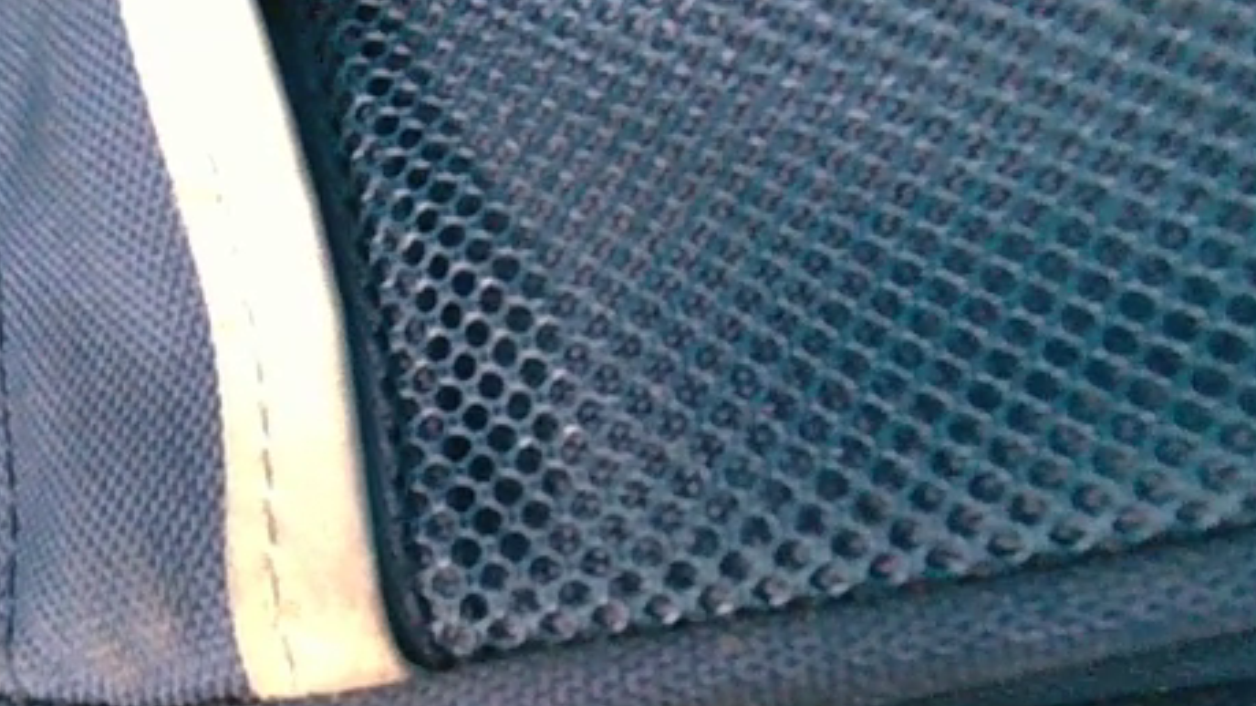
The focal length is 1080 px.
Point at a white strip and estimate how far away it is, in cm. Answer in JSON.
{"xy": [302, 578], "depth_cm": 8.8}
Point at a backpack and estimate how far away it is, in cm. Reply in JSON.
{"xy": [710, 310], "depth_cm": 8.6}
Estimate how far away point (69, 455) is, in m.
0.100
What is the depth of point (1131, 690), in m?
0.082
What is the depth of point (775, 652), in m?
0.077
